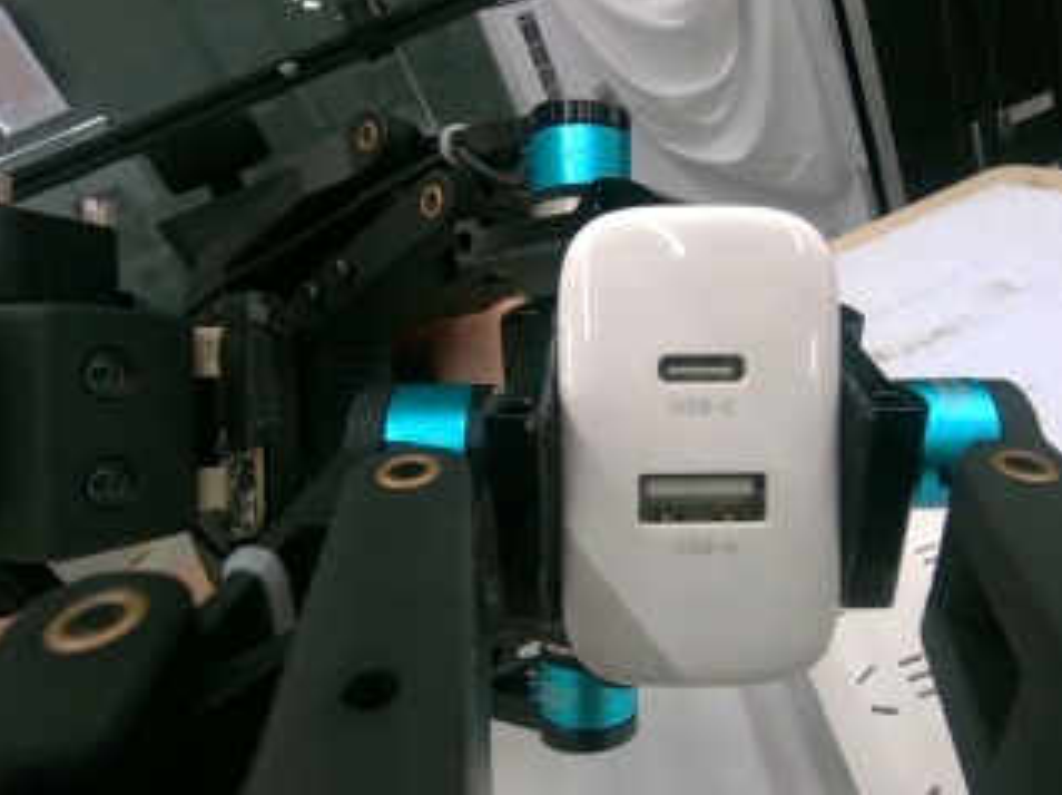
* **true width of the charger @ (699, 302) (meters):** 0.03
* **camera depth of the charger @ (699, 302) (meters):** 0.08
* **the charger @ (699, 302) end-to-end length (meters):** 0.06
